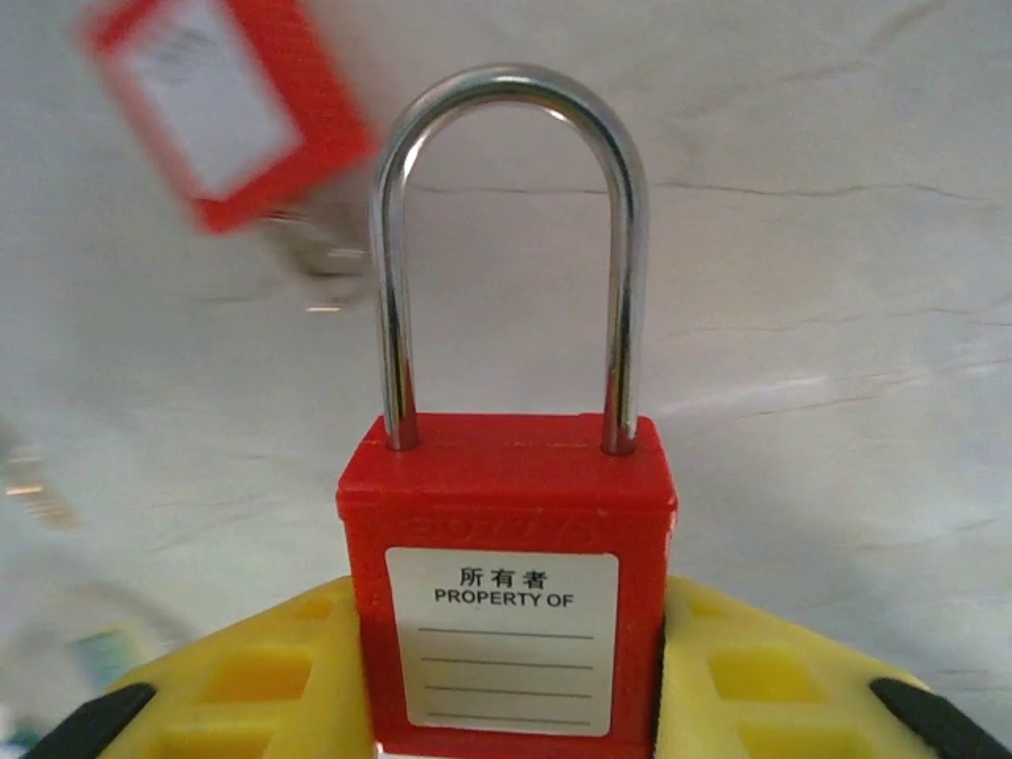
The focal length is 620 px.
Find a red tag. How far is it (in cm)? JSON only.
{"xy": [237, 101], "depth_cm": 11.7}
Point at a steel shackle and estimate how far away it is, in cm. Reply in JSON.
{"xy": [486, 86], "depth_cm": 5.9}
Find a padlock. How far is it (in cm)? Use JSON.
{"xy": [511, 533], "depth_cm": 6.8}
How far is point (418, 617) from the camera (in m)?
0.074
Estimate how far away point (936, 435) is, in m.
0.127
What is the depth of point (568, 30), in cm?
11.4
